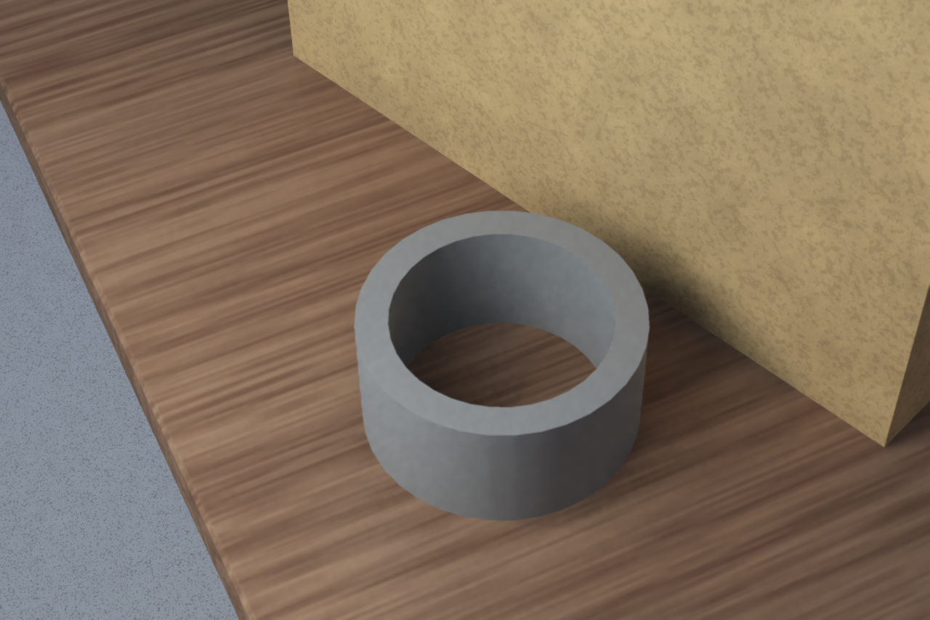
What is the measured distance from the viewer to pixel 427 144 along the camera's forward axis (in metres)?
0.726

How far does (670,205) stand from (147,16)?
0.888ft

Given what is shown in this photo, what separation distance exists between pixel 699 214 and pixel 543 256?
2.21 inches

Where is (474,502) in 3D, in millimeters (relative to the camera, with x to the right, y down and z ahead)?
(3, 64, 602)

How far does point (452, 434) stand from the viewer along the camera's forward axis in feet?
1.889

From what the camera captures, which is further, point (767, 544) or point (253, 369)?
point (253, 369)

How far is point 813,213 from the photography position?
1.904 ft

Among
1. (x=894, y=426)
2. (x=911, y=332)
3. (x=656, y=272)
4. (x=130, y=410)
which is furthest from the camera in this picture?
(x=130, y=410)

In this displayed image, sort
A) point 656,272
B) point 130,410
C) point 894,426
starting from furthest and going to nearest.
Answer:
point 130,410
point 656,272
point 894,426

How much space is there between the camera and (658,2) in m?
0.575

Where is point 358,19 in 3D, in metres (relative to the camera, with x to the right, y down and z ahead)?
(-0.042, -0.114, 0.709)

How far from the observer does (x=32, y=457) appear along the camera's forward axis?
4.504ft

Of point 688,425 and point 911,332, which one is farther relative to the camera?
point 688,425

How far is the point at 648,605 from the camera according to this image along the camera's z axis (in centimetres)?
58.6

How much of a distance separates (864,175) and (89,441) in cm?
93.5

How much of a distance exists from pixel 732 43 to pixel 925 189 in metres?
0.075

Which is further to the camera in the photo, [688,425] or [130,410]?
[130,410]

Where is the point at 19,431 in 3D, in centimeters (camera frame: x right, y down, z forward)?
(-34.2, 9.4, 138.9)

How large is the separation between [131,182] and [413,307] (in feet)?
0.484

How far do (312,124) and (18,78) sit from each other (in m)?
0.128

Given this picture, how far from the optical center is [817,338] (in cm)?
61.7

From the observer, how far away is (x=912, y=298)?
22.44 inches

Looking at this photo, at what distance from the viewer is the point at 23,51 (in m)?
0.766
